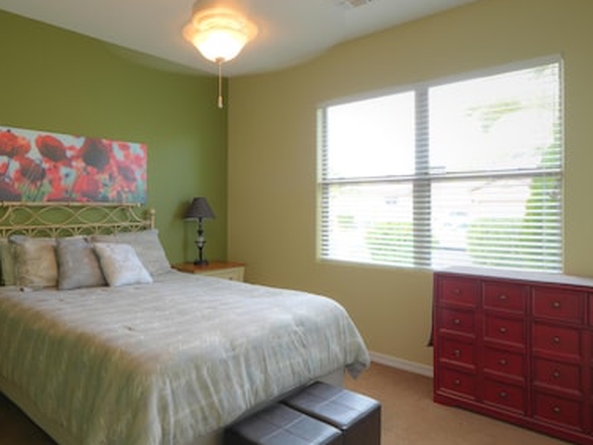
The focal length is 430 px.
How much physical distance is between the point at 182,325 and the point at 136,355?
41 centimetres

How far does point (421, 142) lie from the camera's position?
12.1ft

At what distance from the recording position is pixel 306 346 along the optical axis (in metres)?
2.31

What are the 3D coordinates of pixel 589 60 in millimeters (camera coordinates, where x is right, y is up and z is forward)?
(1778, 1021, 3012)

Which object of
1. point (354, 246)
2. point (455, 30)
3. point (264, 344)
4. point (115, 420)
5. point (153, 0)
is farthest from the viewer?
point (354, 246)

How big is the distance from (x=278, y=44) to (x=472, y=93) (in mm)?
1633

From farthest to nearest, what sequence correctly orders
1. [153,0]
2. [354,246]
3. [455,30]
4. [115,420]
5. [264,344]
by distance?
[354,246]
[455,30]
[153,0]
[264,344]
[115,420]

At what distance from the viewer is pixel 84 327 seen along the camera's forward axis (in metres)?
1.93

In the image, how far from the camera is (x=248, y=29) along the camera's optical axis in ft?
7.44

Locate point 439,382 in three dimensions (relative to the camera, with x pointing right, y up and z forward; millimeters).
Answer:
(927, -1084, 3187)

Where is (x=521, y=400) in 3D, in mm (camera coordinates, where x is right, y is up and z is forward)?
(1304, -1060, 2912)

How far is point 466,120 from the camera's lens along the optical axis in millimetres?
3483

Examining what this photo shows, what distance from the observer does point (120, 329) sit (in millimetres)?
1940

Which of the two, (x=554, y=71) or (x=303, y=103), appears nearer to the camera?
(x=554, y=71)

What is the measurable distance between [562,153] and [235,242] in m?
3.03

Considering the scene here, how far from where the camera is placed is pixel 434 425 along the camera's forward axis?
2.86m

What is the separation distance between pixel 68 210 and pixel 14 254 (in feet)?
2.18

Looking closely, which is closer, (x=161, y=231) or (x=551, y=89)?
(x=551, y=89)

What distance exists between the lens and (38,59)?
3079 mm

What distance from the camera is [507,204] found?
335 cm

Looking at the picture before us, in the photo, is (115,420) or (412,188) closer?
(115,420)

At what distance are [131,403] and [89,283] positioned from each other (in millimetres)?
1608

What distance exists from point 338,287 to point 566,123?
210 cm
